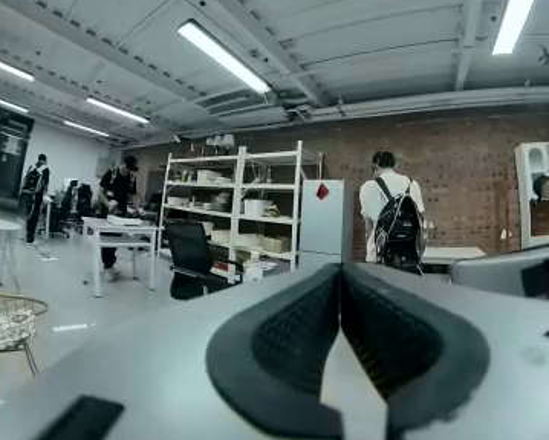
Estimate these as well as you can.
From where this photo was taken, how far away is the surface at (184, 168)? 182.3 inches
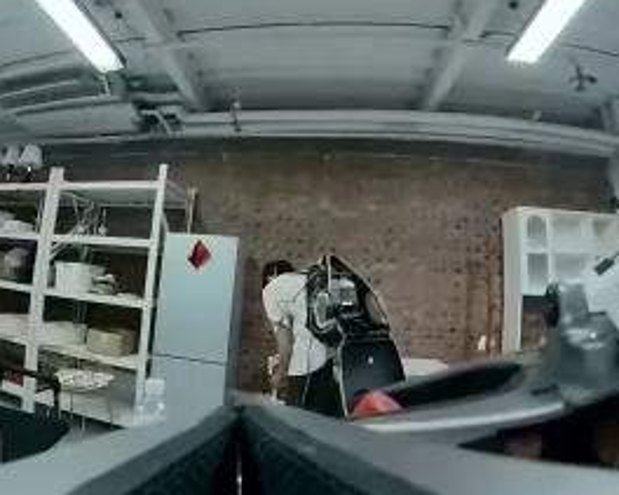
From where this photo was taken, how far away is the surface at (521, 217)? 102.9 inches
